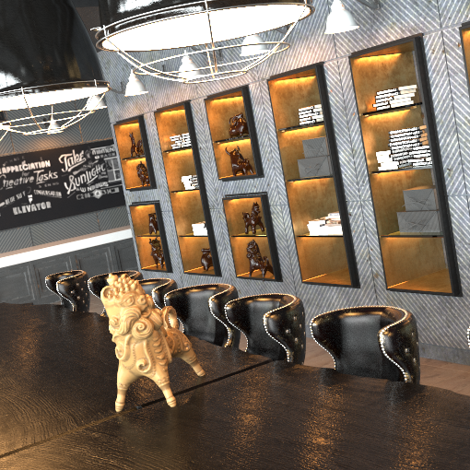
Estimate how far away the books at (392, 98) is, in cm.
610.2
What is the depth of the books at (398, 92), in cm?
610.3
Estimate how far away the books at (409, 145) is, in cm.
603.5
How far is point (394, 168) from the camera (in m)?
6.134
